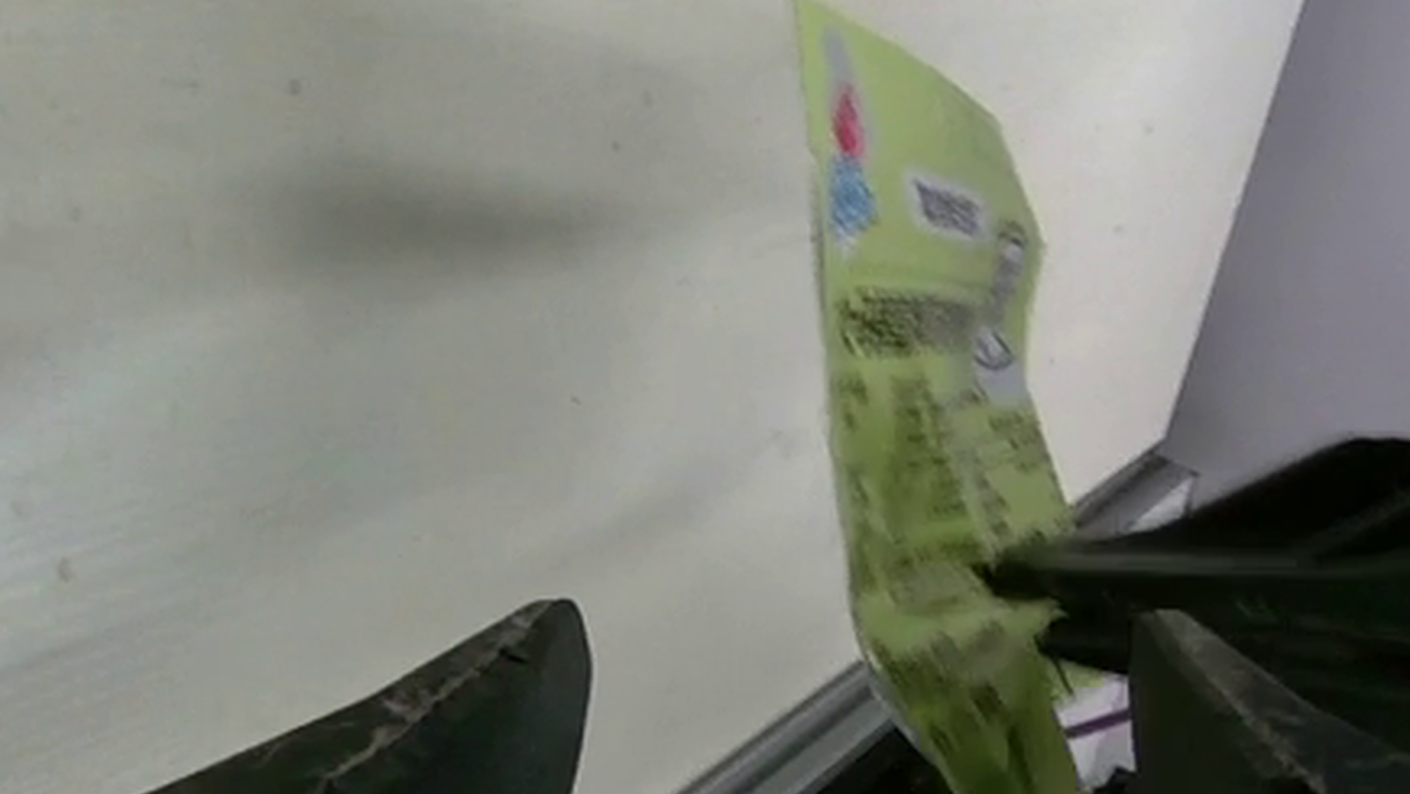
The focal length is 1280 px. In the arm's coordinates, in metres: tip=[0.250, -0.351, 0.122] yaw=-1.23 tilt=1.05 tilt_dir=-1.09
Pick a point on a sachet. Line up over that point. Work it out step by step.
Sachet: pixel (938, 452)
Spot straight below the gripper: (850, 635)
Error right in the image ≈ 0.024 m
Error up in the image ≈ 0.010 m
Image right, in the arm's axes = (cos(yaw), sin(yaw)) = (cos(-1.23), sin(-1.23)) = (0.334, -0.942)
Image up, in the arm's axes = (-sin(yaw), cos(yaw)) = (0.942, 0.334)
Move = error right × image right + error up × image up = 0.024 × (0.334, -0.942) + 0.010 × (0.942, 0.334) = (0.017, -0.019) m
Goal = tip + move = (0.250, -0.351) + (0.017, -0.019) = (0.267, -0.370) m
Distance to move = √(0.017² + (-0.019)²) = 0.025 m
Lined up before moving (within 0.02 m)? 0.025 ≥ 0.02, so no
